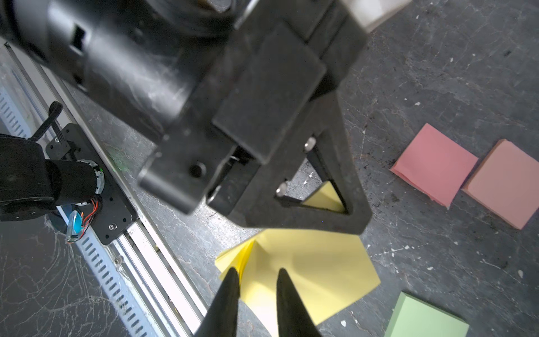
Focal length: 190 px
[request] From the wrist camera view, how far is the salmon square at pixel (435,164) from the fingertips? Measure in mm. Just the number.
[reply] 288
